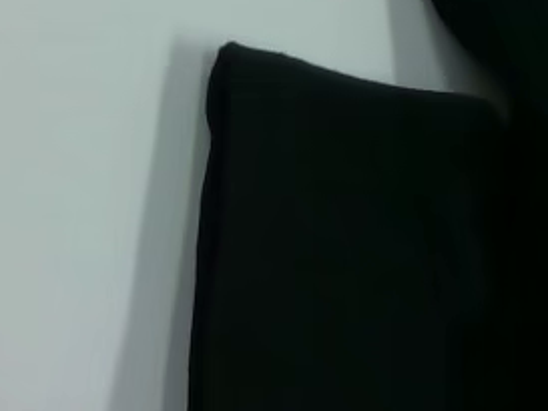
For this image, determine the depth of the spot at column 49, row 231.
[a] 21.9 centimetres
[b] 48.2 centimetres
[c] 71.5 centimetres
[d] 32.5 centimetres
a
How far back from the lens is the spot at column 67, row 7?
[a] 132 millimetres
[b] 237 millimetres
b
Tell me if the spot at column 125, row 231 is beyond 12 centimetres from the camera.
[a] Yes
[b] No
a
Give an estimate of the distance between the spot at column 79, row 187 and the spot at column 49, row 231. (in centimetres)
1.1 centimetres.
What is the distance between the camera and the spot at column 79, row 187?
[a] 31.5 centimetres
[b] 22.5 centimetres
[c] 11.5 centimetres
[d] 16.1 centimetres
b
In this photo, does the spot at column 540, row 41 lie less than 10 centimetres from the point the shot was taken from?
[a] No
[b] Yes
a
